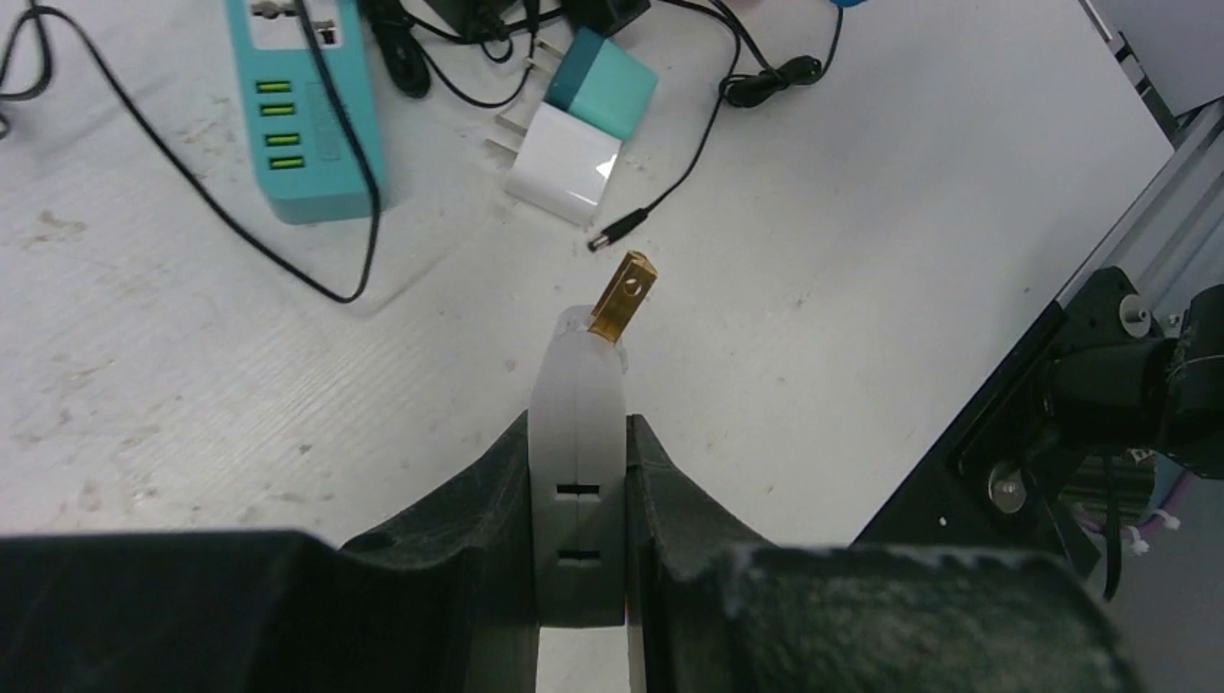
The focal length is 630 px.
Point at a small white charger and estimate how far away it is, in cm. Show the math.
Position in the image: (567, 152)
Edges: (530, 201), (569, 116)
Apparent size = √((569 - 530)² + (201 - 116)²) = 94 px
Real size ≈ 4.3 cm
Distance = focal length × real size / apparent size = 630 × 4.3 / 94 = 28.8 cm
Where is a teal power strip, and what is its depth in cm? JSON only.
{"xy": [308, 173], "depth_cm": 24.5}
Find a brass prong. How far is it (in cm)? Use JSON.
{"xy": [635, 275], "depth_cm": 12.7}
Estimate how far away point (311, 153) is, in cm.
24.6
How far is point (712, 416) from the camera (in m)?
0.322
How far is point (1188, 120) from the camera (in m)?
0.491
